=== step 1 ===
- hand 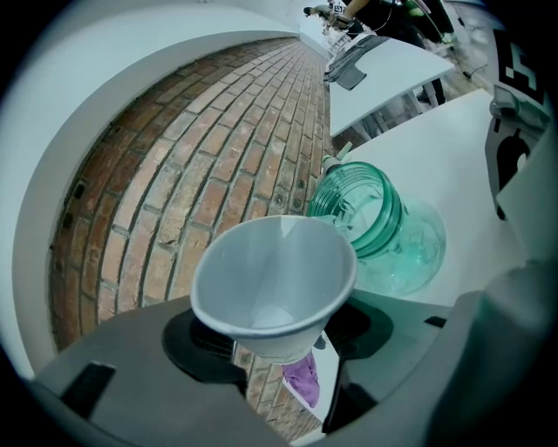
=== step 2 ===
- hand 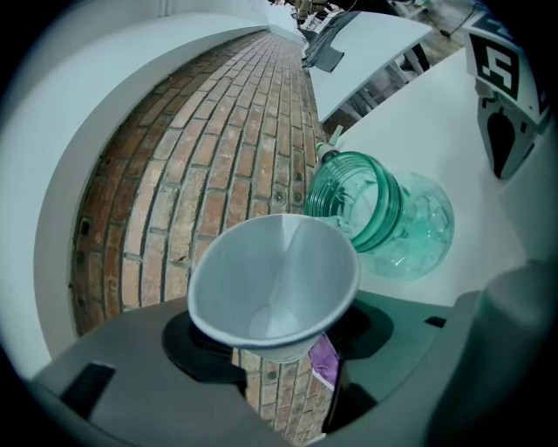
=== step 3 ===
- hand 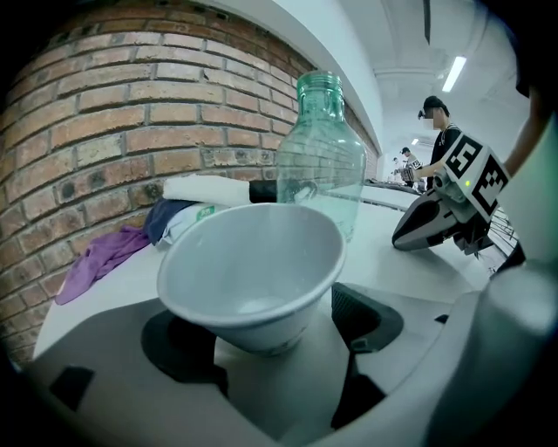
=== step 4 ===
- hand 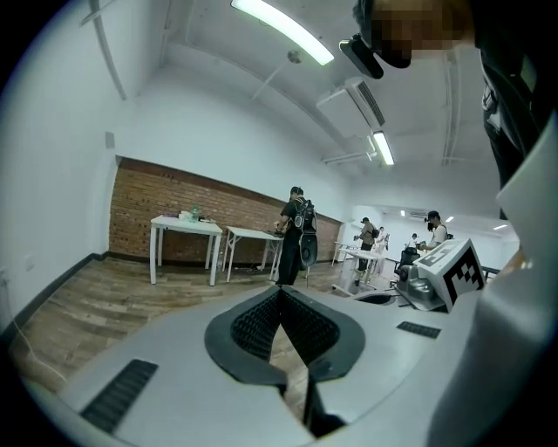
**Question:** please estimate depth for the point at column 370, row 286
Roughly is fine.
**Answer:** approx. 2380 mm

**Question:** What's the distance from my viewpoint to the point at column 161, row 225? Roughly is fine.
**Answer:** approx. 1109 mm

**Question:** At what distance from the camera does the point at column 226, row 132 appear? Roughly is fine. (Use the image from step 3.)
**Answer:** approx. 300 mm

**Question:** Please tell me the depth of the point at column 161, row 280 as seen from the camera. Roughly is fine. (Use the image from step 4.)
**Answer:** approx. 1238 mm

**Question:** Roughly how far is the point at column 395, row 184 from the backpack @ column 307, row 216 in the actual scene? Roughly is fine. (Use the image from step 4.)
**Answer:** approx. 3407 mm

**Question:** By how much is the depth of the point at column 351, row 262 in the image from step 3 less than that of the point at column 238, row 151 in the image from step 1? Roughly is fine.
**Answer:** 182 mm

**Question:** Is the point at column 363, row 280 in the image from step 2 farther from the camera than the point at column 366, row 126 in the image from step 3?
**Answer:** no

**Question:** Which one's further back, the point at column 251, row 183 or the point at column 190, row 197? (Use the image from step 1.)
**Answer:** the point at column 251, row 183

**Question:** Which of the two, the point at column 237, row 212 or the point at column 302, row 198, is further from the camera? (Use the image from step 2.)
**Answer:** the point at column 302, row 198

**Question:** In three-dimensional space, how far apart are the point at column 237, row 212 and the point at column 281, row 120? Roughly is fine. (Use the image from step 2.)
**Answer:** approx. 425 mm

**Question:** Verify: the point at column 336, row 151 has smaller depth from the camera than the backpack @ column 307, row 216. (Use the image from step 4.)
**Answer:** no

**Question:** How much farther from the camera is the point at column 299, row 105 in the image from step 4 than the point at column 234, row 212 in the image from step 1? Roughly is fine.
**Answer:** 1545 mm

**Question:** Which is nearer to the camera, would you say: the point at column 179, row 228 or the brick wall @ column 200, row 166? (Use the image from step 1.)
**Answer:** the point at column 179, row 228

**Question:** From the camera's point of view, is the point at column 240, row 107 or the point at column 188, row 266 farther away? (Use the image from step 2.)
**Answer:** the point at column 240, row 107

